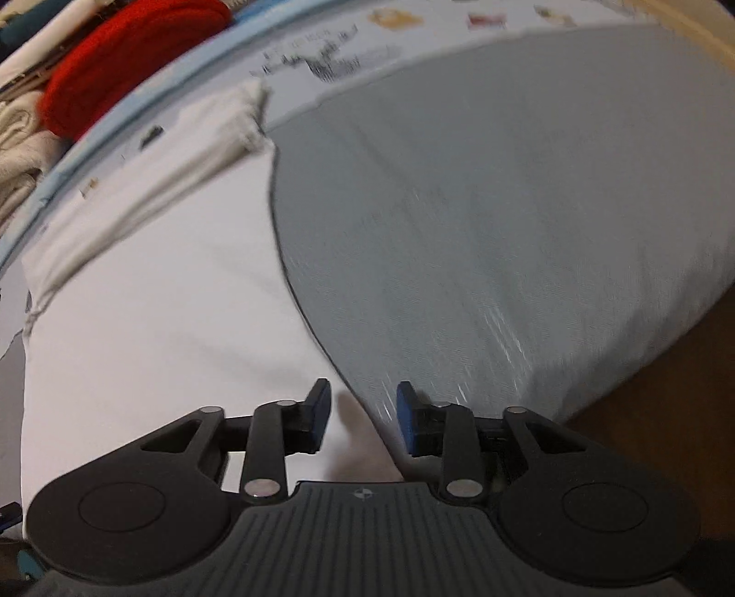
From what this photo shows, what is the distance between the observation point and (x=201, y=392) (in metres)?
0.214

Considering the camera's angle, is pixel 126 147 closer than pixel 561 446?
No

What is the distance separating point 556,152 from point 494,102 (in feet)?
0.278

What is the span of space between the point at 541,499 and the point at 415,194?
21.9 centimetres

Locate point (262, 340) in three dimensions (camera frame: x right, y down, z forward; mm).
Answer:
(-67, 22, 217)

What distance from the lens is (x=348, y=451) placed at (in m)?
0.176

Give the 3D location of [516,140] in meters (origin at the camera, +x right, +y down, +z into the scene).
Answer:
(0.122, -0.135, 0.235)

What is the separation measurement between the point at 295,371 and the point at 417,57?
374mm

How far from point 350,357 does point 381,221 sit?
9.8 cm

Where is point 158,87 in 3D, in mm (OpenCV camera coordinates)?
(-456, -486, 541)

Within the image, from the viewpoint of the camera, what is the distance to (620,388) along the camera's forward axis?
147 millimetres

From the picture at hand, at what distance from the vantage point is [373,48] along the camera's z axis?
0.364m

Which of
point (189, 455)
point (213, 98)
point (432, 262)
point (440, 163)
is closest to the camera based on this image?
point (189, 455)

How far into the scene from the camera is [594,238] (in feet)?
0.607

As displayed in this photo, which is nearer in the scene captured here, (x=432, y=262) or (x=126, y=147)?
(x=432, y=262)

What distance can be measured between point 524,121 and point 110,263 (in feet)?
1.474

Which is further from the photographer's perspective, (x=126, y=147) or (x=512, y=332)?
(x=126, y=147)

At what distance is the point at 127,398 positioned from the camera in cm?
23.2

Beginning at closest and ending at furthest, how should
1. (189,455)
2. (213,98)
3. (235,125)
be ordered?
(189,455), (235,125), (213,98)

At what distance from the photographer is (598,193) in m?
0.197

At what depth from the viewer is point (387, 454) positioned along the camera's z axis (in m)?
0.170

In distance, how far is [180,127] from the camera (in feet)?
1.143

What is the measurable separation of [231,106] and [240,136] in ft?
0.218
